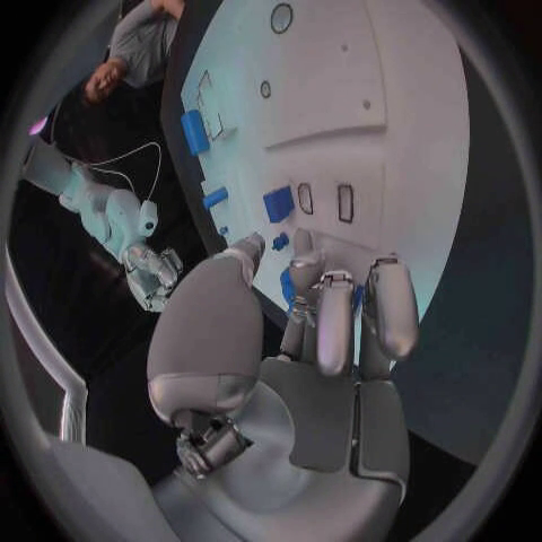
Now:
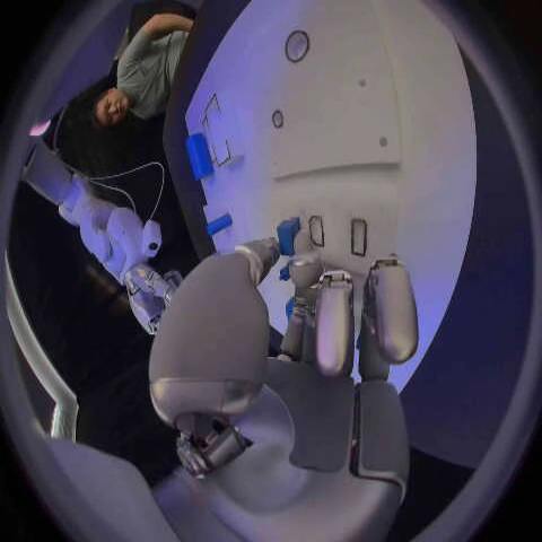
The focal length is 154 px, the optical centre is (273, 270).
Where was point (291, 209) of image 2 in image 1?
[282, 178]
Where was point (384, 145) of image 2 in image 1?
[367, 107]
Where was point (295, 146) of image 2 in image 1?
[282, 115]
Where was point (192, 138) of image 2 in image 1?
[188, 115]
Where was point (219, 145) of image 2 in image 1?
[212, 119]
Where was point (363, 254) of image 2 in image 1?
[350, 220]
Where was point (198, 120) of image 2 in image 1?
[192, 97]
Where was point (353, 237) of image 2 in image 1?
[341, 203]
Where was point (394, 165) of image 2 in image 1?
[379, 128]
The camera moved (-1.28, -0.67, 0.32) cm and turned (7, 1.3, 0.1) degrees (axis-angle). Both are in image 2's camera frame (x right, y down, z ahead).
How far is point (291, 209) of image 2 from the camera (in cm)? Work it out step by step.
In image 1: (282, 178)
Lens distortion: too large to triangulate
Depth by eye ≈ 14.2 cm
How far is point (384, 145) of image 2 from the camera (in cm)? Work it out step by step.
In image 1: (367, 107)
Lens distortion: too large to triangulate
Depth by eye ≈ 6.5 cm
